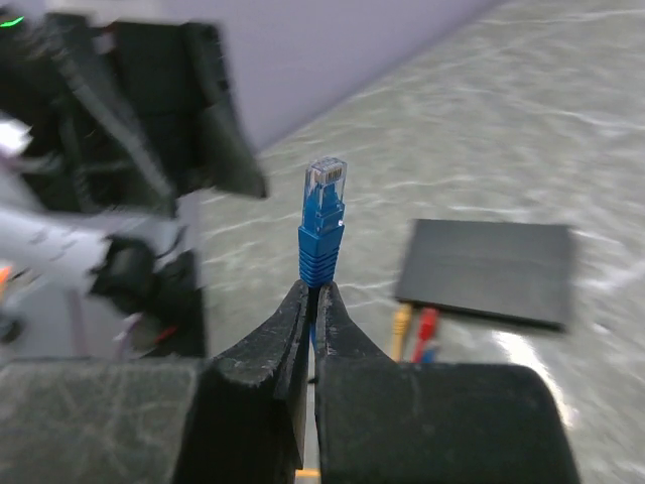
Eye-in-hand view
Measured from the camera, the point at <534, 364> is 34.7 cm away.
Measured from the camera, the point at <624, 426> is 29.8 cm away.
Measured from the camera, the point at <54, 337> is 72.1 cm away.
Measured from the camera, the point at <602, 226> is 38.2 cm away.
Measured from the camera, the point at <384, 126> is 60.6 cm away.
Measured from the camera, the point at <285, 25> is 62.5 cm away.
